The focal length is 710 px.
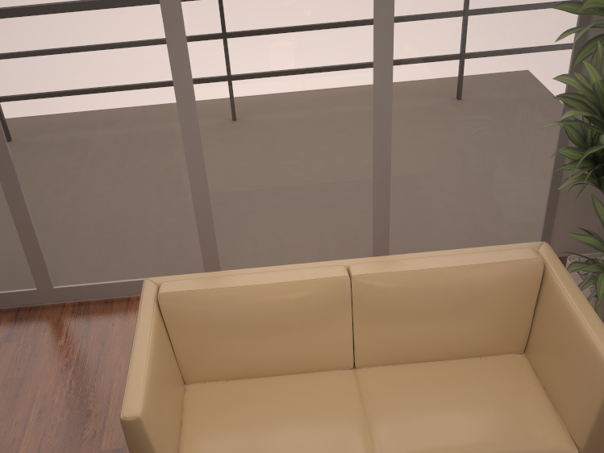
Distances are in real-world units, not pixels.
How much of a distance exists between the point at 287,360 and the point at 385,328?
1.44 ft

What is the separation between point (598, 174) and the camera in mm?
3481

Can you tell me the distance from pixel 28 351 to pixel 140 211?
1016mm

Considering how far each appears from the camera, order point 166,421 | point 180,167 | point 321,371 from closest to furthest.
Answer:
point 166,421 < point 321,371 < point 180,167

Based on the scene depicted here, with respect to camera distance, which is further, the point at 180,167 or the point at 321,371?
the point at 180,167

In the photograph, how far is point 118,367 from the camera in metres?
3.77

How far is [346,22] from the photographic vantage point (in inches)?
143

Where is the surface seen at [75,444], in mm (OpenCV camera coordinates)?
(-1091, 1045, 3297)

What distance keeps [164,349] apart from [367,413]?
866 millimetres

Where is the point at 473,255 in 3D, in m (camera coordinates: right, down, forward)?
(0.72, 0.13, 3.03)

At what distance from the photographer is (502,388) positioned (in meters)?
2.91

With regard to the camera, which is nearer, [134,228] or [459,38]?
[459,38]

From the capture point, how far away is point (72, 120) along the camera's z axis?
148 inches

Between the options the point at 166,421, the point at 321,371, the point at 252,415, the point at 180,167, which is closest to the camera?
the point at 166,421

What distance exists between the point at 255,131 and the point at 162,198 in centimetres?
65

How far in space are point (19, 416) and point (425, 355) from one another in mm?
2053

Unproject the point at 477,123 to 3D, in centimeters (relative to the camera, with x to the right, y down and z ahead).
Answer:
(94, -54, 395)

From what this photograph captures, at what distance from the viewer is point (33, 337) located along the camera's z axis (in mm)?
4037

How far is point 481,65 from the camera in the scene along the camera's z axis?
12.5ft

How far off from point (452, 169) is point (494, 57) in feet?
2.06

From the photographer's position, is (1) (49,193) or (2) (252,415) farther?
(1) (49,193)

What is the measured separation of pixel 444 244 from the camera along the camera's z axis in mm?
4328

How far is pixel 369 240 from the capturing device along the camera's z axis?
4.27m
